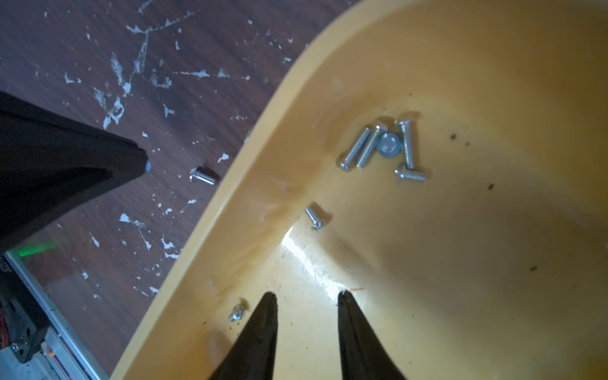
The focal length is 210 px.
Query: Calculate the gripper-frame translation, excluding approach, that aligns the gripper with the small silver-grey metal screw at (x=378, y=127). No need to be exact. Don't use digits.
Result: Four centimetres right, then six centimetres up.
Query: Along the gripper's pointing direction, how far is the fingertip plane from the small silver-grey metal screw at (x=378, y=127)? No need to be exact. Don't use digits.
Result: Five centimetres.
